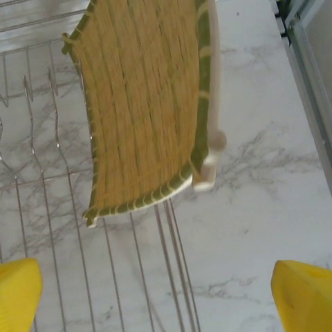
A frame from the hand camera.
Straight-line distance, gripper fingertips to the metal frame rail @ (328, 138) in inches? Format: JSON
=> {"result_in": 13.8}
